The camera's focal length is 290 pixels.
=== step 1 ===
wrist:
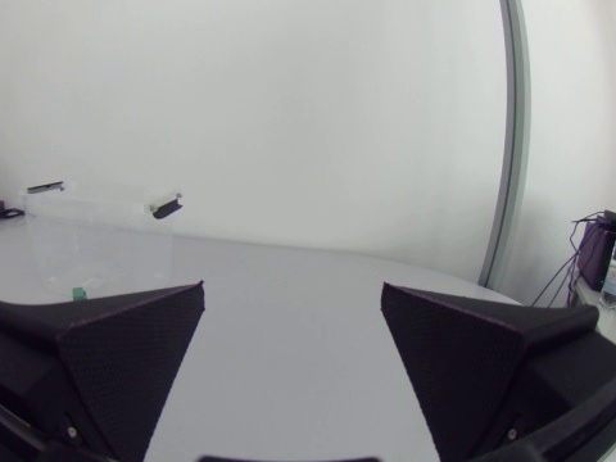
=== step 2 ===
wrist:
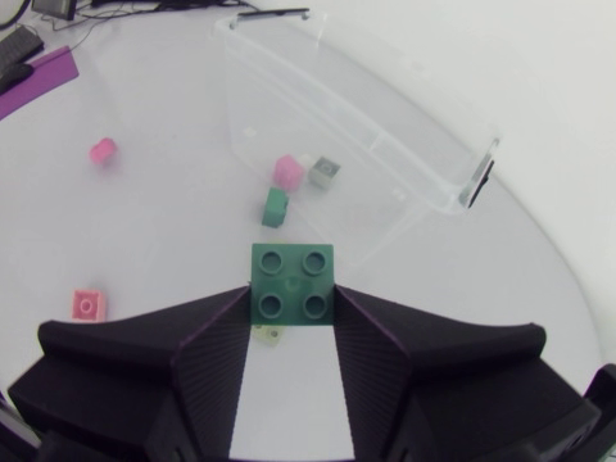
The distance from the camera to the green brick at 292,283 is 4.1 inches.
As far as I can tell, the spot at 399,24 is 19.1 inches from the camera.
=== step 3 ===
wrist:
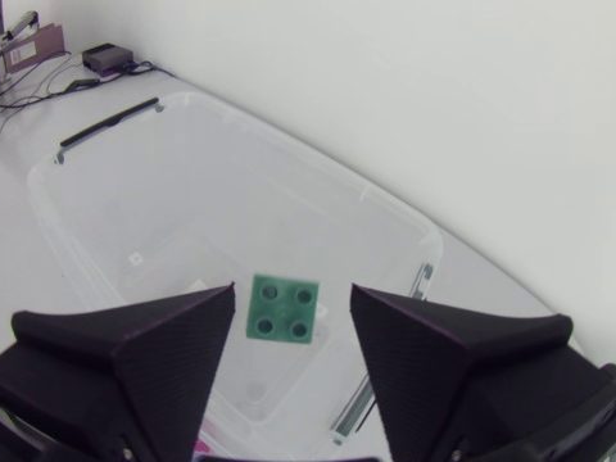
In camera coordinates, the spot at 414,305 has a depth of 3.3 inches.
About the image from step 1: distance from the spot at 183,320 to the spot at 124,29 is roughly 38.5 inches
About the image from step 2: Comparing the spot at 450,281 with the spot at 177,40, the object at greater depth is the spot at 177,40.
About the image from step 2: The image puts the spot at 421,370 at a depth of 1.6 inches.
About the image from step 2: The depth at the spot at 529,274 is 15.8 inches.
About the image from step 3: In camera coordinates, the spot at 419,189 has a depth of 18.8 inches.
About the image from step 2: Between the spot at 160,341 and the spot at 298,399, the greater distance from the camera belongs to the spot at 298,399.
